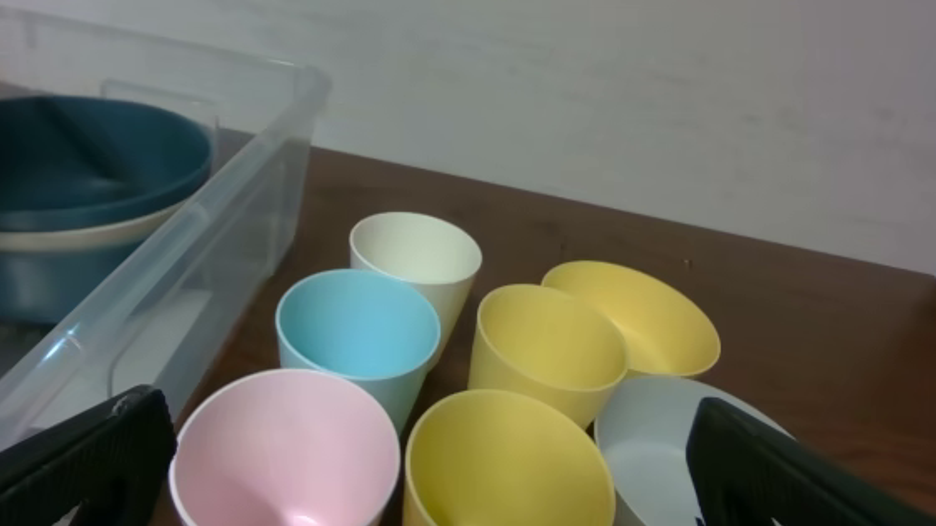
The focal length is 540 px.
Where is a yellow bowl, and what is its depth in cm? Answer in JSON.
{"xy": [669, 333], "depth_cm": 39.1}
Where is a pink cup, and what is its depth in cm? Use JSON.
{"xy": [284, 468], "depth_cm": 23.7}
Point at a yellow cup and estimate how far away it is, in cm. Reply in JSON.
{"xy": [506, 470], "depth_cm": 23.9}
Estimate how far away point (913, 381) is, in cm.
42.8
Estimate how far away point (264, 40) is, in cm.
56.8
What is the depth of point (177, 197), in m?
0.302
